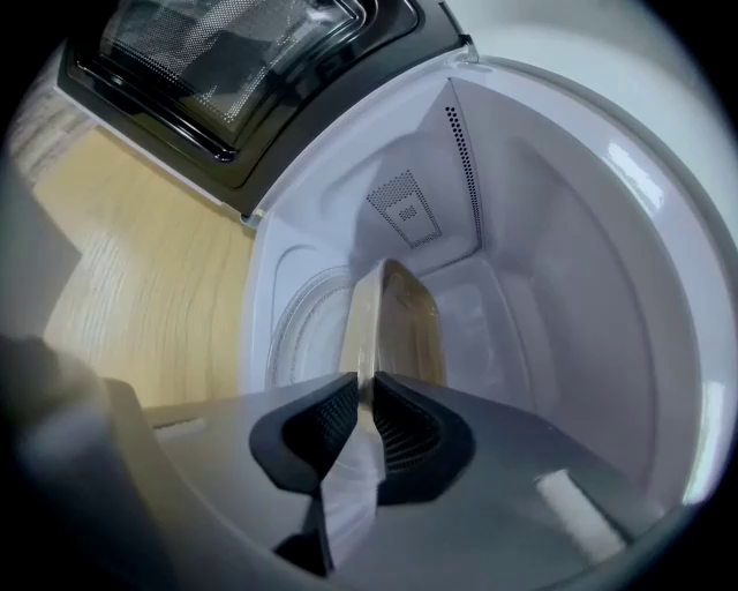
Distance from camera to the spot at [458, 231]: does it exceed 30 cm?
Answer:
no
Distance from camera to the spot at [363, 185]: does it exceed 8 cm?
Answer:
yes
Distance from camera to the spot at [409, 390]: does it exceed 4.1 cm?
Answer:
yes
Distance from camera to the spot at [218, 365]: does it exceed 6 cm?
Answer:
yes
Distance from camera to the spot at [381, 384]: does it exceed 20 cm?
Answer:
no
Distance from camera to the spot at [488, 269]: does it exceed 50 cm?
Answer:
no
